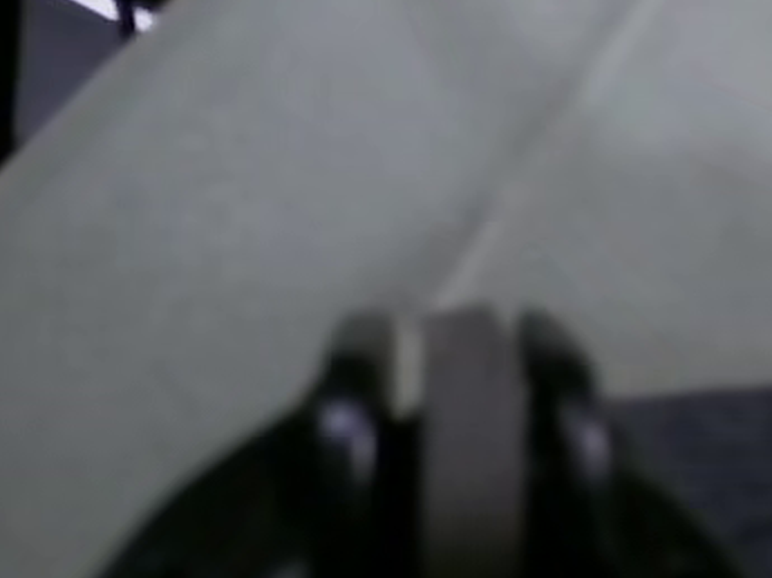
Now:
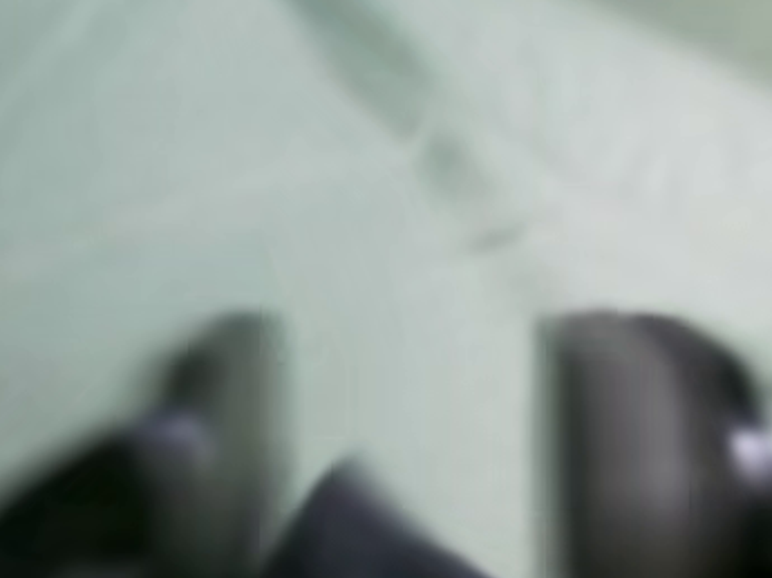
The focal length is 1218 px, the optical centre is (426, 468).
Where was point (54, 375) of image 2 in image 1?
out of view
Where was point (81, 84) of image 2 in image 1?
out of view
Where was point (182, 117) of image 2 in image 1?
out of view
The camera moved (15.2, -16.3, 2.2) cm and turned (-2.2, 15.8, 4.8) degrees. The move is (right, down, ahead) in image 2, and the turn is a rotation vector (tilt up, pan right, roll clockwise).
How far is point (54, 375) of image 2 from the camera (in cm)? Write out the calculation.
Match in image 1: out of view, so can't triangulate
Depth ≈ 29.2 cm
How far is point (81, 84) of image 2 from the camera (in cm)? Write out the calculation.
Match in image 1: out of view, so can't triangulate
Depth ≈ 33.1 cm
